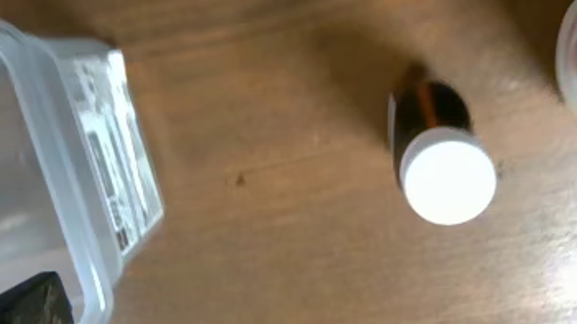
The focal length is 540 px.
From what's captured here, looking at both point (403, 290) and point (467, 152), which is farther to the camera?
point (403, 290)

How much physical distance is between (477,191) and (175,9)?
0.189 m

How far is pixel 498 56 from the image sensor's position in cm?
26.5

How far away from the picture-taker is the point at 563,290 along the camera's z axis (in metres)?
0.294

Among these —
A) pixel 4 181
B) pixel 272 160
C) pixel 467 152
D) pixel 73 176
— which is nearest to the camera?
pixel 467 152

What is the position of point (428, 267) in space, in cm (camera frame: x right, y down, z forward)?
(7.9, 5.9, 30.2)

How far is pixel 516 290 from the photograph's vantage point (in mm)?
298

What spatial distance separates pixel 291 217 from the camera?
12.02 inches

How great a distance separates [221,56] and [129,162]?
0.072 m

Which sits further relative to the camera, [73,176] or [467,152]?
[73,176]

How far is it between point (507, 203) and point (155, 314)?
215mm

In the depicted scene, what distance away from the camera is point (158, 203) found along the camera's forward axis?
0.301 meters

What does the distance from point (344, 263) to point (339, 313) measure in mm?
31

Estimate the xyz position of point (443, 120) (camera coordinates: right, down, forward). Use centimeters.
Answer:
(5.7, -1.5, 19.2)

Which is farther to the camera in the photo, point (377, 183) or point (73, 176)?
point (377, 183)

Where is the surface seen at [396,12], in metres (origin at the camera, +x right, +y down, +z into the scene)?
(0.056, -0.077, 0.266)

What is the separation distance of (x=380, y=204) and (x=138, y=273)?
0.486ft

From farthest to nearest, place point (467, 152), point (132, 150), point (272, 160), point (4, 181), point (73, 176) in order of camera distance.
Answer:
point (4, 181), point (272, 160), point (132, 150), point (73, 176), point (467, 152)

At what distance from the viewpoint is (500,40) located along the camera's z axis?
0.262m

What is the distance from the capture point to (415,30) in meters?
0.268

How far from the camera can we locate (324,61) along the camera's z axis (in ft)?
0.915

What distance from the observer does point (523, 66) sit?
0.264m

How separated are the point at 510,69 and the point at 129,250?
20.7 centimetres
